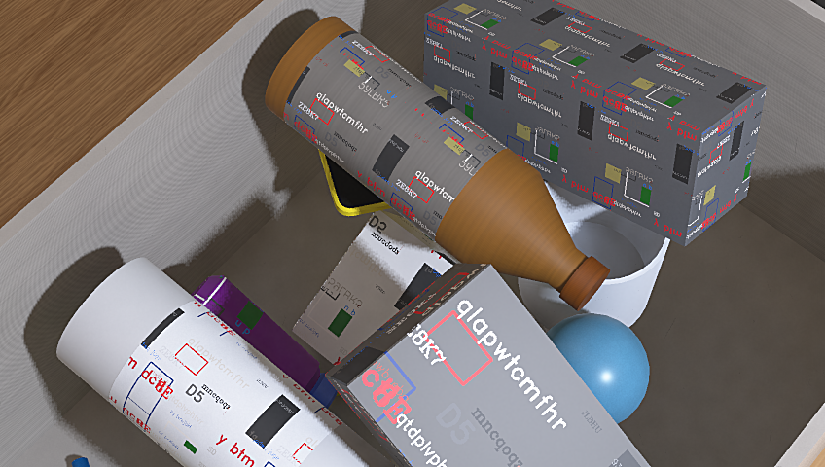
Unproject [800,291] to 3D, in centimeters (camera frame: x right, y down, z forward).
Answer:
(26.9, 4.0, 104.2)

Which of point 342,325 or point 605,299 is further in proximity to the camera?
point 342,325

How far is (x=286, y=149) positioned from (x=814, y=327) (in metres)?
0.380

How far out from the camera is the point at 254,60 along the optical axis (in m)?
0.903

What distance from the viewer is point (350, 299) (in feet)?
3.131

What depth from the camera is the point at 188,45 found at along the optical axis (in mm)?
2039

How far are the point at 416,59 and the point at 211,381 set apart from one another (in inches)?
14.50

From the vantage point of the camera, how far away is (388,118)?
33.51 inches

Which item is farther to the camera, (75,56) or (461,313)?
(75,56)

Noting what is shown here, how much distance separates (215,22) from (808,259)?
3.885 ft

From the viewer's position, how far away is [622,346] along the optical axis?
84.7 centimetres

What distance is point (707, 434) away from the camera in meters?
0.989

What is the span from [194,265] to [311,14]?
196mm

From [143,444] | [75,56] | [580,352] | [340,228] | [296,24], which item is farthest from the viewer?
[75,56]

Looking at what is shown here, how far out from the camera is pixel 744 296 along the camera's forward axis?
103.9 cm

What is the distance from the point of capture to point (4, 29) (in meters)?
2.047

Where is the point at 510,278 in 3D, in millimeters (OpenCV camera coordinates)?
(68, 31, 1043)
